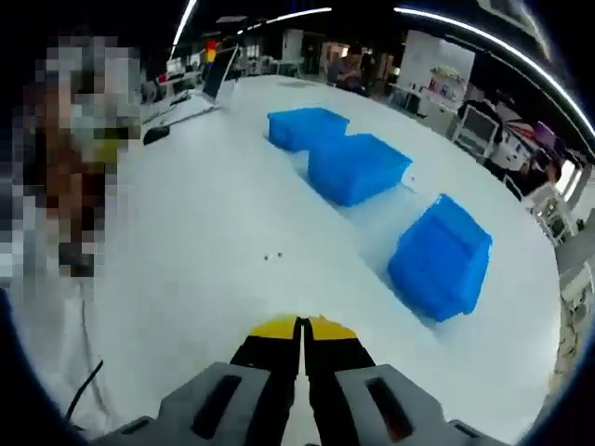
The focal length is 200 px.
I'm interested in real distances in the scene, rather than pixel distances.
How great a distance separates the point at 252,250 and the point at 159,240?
5.85 inches

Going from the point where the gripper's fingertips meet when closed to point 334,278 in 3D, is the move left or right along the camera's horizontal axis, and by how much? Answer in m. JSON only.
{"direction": "right", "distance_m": 0.027}

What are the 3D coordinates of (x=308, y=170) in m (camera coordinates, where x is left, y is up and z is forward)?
(-0.012, 0.097, 0.344)

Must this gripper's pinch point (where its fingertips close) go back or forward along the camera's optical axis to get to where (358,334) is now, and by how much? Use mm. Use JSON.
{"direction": "forward", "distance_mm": 53}

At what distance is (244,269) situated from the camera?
0.733 feet

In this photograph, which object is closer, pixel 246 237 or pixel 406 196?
pixel 246 237

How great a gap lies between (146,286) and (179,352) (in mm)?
99

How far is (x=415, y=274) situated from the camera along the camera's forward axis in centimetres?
19.2

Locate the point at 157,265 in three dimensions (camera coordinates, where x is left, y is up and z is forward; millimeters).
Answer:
(194, -55, 211)

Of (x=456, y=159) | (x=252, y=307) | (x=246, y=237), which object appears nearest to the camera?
(x=252, y=307)

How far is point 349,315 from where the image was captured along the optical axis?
195mm

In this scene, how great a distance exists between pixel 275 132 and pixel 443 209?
37.7 centimetres

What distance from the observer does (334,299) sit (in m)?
0.207

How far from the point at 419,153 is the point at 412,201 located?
10.54 inches

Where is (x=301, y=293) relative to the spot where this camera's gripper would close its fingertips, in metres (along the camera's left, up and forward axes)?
(0.011, -0.021, 0.083)

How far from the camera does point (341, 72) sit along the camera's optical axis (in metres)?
2.068

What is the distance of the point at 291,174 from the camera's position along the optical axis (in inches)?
13.80

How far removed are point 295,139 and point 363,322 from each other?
35.1cm

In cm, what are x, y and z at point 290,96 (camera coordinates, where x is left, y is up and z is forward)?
(5.1, 59.7, 77.7)

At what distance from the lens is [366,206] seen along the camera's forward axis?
308 millimetres

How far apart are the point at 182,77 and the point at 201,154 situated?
5.320 meters

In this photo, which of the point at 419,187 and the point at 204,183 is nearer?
the point at 204,183

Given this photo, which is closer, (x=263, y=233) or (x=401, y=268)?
(x=401, y=268)

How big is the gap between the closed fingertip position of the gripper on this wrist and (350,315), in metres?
0.090

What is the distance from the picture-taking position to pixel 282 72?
4.175 m

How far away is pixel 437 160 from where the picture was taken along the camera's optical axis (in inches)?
18.85

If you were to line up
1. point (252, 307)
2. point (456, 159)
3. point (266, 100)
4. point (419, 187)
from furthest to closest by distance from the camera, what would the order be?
point (266, 100) → point (456, 159) → point (419, 187) → point (252, 307)
